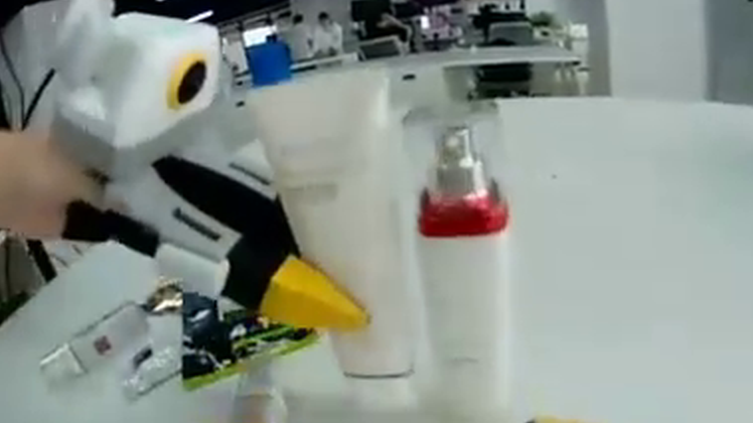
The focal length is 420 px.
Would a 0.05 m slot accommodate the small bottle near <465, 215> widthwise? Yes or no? Yes.
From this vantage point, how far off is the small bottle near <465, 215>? That's 16.2 cm.
